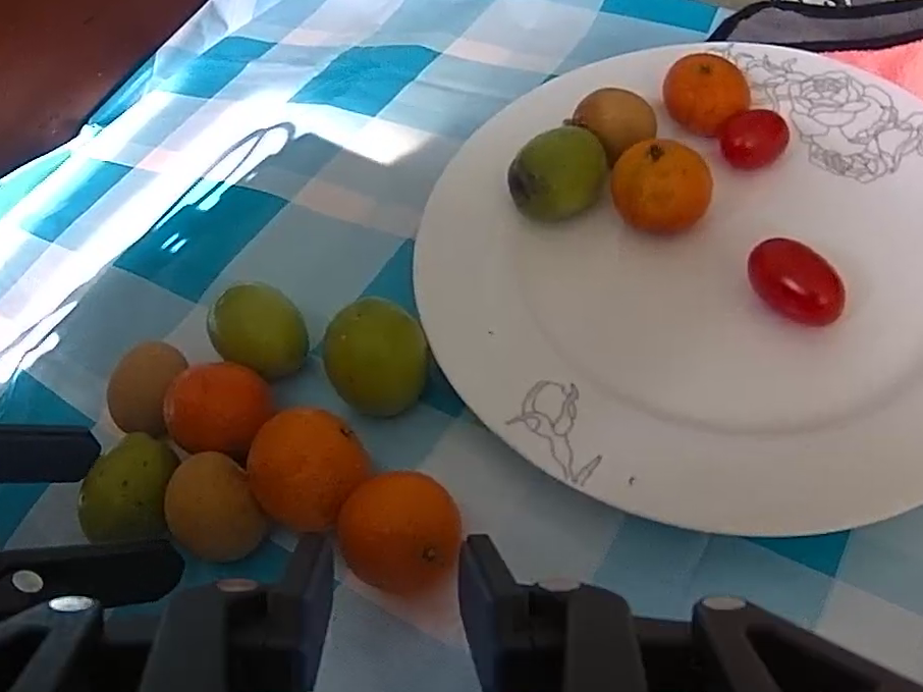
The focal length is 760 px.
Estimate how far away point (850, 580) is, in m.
0.155
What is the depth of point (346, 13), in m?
0.392
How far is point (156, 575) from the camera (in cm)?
18.7
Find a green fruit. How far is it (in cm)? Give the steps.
Location: (373, 343)
Edges: (375, 298), (375, 415)
Size in pixels = 415 − 298 = 117 px
Actual size ≈ 3.2 cm
Distance from the camera = focal length × actual size ÷ size in pixels = 760 × 3.2 ÷ 117 = 20.8 cm
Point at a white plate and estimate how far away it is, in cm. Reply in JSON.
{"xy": [628, 357], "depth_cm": 20.2}
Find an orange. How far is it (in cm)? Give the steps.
Location: (305, 463)
Edges: (269, 515), (339, 418)
Size in pixels = √((339 − 269)² + (515 − 418)²) = 120 px
Actual size ≈ 3.1 cm
Distance from the camera = focal length × actual size ÷ size in pixels = 760 × 3.1 ÷ 120 = 19.6 cm
